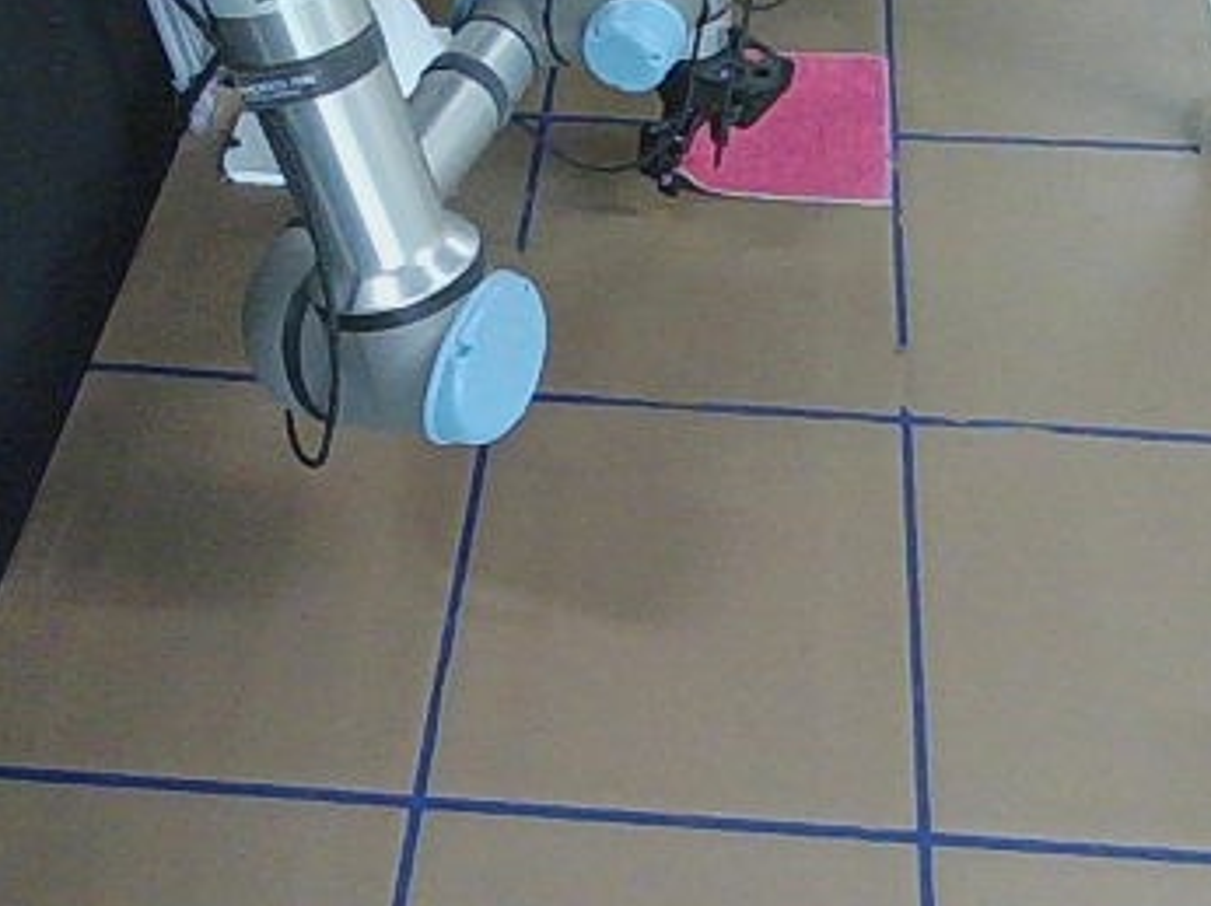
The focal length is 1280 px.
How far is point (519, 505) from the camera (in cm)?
118.2
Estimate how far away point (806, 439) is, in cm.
122.1
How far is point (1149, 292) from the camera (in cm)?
132.8
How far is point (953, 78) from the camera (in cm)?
151.4
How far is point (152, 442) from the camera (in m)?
1.217
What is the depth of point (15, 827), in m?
1.009
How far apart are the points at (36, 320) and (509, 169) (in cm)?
52.6
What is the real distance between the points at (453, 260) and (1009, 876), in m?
0.626
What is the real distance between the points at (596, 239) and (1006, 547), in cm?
53.5
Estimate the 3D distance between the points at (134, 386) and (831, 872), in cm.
79.8
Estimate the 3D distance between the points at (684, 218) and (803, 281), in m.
0.154
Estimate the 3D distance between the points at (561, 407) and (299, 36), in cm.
56.7
